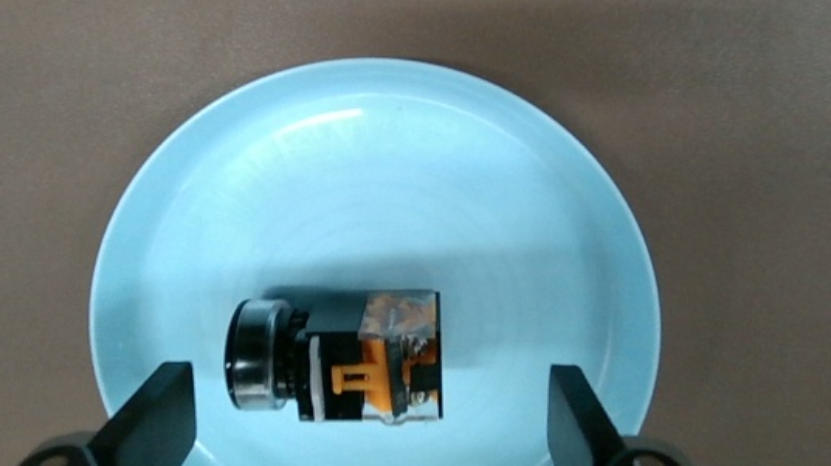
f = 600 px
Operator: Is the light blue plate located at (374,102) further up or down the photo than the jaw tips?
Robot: up
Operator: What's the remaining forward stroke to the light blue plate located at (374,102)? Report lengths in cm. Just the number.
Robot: 3.2
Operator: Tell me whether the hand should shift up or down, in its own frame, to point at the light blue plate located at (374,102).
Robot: up
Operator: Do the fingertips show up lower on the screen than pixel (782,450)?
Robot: no
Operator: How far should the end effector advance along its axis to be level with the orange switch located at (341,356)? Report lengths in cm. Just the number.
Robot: 1.5
